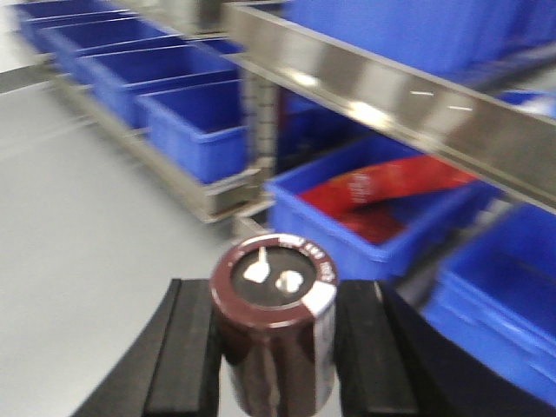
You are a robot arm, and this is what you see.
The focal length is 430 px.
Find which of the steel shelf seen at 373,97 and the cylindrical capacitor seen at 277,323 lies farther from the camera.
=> The steel shelf is further.
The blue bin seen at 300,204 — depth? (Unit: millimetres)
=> Its depth is about 991 mm.
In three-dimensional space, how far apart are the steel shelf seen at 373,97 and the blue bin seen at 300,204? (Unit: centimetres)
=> My estimate is 36.0 cm.
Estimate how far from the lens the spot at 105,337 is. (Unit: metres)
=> It's roughly 1.230 m from the lens.
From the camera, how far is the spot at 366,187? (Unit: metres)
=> About 1.142 m from the camera.
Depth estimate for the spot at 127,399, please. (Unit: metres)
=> Looks like 0.074 m.
